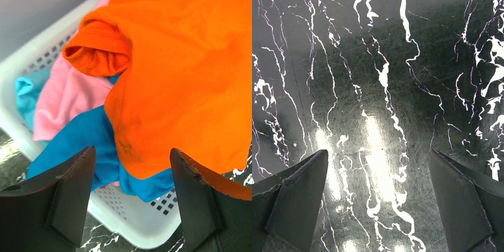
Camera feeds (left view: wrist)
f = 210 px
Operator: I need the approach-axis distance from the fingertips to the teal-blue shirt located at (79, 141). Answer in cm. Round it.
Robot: 4
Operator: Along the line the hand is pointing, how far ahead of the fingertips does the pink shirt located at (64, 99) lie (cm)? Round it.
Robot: 7
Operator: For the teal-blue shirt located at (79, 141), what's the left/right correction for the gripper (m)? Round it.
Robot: 0.05 to the left
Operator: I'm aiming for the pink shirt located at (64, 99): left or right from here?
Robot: left
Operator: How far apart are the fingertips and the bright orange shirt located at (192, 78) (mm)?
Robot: 105
